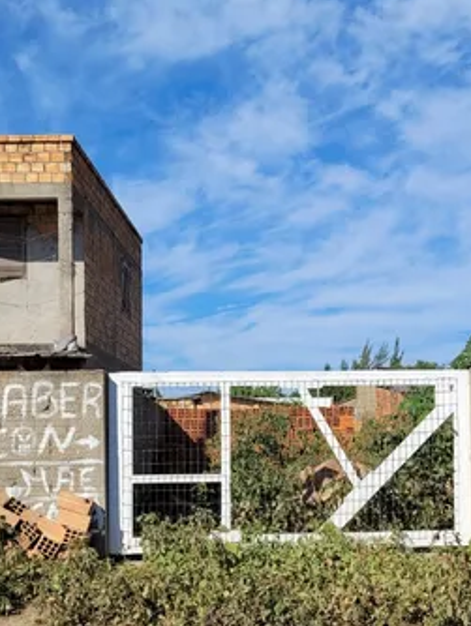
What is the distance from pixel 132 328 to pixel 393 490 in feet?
35.7

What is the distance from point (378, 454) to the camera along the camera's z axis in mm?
8264

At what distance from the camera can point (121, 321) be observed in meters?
17.3

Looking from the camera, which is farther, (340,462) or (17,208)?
(17,208)

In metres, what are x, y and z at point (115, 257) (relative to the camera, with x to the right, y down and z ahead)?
(-2.26, -1.02, 17.12)

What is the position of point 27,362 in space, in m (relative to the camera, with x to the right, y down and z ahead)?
(-3.34, 0.82, 14.43)

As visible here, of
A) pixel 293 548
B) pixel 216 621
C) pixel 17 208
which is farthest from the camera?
pixel 17 208

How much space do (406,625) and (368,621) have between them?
0.29m

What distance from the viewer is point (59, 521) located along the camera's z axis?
26.0 feet

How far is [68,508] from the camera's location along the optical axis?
8.02 m

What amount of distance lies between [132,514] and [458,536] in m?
3.08

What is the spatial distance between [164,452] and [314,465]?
4.76ft

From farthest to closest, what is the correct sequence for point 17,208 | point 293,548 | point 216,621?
point 17,208 > point 293,548 > point 216,621

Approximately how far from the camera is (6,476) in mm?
8379

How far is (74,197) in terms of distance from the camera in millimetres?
14461

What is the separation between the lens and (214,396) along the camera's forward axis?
854 cm

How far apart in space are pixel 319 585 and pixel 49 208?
10465 millimetres

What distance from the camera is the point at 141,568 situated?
23.1 ft

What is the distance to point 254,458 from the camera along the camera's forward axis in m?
8.24

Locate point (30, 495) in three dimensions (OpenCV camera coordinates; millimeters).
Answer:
(-1926, 1728, 8341)

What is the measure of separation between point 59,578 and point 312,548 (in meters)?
2.06

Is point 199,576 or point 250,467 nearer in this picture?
point 199,576

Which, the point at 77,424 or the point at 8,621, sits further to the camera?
the point at 77,424
